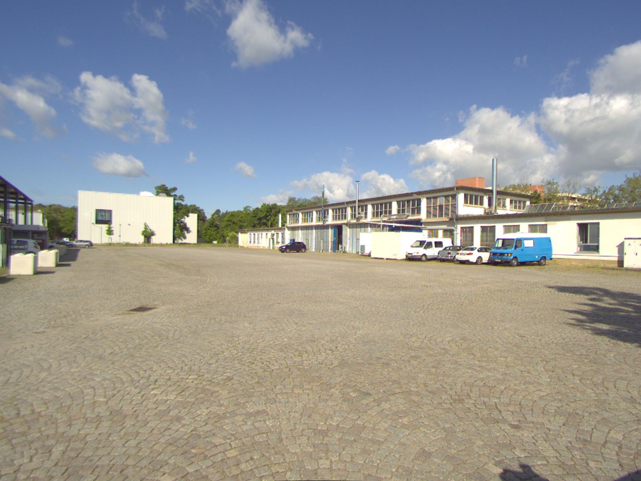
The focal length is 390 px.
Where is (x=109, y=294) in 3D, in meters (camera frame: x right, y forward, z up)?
(-6.16, 11.45, -1.51)

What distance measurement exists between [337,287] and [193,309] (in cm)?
536

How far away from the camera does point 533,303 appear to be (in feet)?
37.7

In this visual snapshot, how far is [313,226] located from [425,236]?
32.2m

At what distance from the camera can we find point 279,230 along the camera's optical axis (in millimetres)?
77452

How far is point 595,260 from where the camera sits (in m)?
29.8

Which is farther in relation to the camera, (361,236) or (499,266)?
(361,236)

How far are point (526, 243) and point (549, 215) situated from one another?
5.00m

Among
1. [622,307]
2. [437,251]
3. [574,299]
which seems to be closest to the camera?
[622,307]

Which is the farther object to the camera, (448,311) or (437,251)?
(437,251)

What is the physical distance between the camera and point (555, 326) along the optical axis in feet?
26.6

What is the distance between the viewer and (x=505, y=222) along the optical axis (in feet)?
119

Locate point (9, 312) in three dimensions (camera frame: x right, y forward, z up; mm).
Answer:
(-6663, 8419, -1477)

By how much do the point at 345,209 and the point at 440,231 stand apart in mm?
18271

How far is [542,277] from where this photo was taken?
63.5 feet

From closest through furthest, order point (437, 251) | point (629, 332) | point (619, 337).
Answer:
1. point (619, 337)
2. point (629, 332)
3. point (437, 251)

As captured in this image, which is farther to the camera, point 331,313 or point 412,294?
point 412,294

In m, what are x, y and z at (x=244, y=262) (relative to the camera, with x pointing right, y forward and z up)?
(-5.35, 27.77, -1.50)

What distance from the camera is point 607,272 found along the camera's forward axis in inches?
913

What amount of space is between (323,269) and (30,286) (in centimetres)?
1290

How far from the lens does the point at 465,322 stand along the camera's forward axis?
8.05m

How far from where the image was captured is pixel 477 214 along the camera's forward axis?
125 feet

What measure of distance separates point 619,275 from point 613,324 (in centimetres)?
1715
